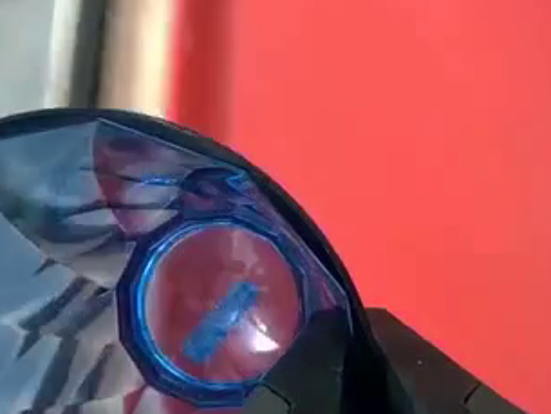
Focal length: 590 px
**I'd like the distance from the camera to the point at [405, 131]. Use centimeters.**
The point at [405, 131] is at a depth of 31.1 cm.

**How far is the cup @ [84, 331] from where the picture was taken in centimeters?**
From the viewpoint of this photo, the cup @ [84, 331] is 12.0 cm away.

**Is the point at [499, 230] farther from the camera than the point at [111, 199], or is it the other way around?**
Depth comparison of the point at [499, 230] and the point at [111, 199]: the farther is the point at [499, 230].

**Judging by depth only, is the point at [18, 281] nearer to the viewer than the point at [295, 0]? Reply YES or NO.**
YES

**The point at [201, 17] is how far from the camera in centimeters?**
The point at [201, 17] is at a depth of 37.2 cm.

